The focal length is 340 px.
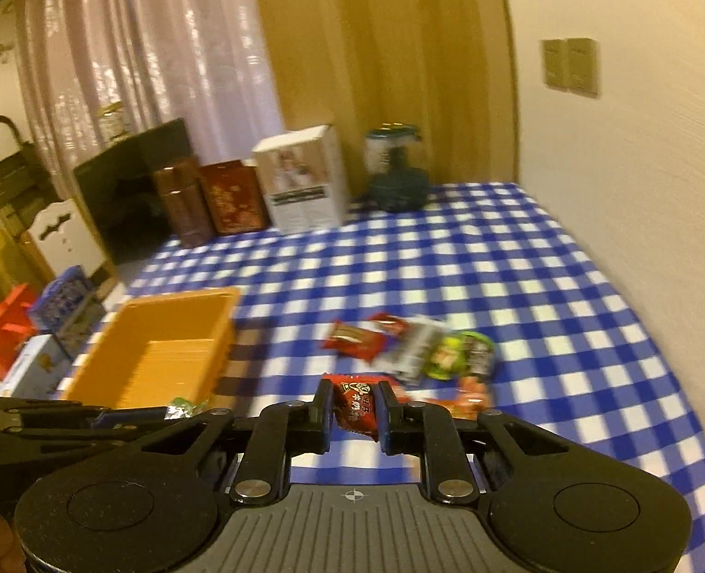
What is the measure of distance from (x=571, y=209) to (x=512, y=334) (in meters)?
0.304

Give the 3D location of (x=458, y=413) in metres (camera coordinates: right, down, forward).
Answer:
(0.091, 0.108, 0.273)

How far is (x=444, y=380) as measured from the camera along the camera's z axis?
33.3cm

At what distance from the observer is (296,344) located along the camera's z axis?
16.43 inches

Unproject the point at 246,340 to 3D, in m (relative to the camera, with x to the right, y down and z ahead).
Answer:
(-0.142, 0.071, 0.444)

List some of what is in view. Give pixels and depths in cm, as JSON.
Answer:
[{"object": "red candy packet", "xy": [356, 404], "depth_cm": 12.7}]

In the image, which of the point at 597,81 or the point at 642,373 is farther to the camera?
the point at 597,81

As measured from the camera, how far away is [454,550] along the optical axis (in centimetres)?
4.0

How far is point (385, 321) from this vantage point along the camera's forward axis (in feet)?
1.328

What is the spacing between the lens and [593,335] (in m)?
0.333

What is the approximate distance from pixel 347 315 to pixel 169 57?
1634 millimetres

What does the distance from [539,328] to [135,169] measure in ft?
3.315

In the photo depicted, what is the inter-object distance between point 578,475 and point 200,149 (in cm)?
181.6

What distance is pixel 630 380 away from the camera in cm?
26.9

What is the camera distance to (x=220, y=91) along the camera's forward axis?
1349 mm

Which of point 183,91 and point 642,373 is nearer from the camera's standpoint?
point 642,373

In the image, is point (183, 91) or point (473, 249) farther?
point (183, 91)

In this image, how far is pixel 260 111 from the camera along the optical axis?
141.9cm
